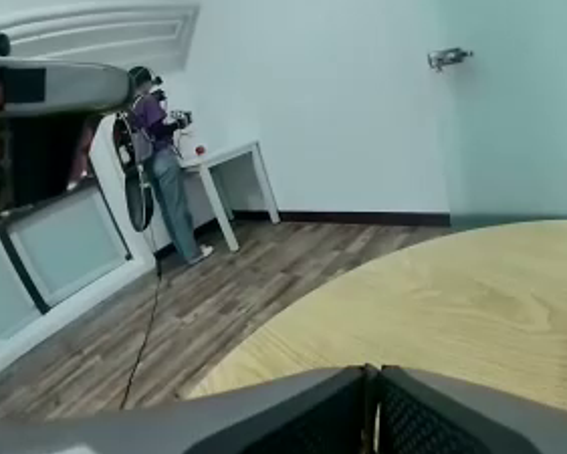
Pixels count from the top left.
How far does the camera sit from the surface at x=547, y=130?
103.1 cm.
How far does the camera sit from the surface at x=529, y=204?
123.5 cm.
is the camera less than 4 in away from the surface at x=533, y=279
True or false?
False.
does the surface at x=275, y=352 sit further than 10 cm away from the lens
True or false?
True.
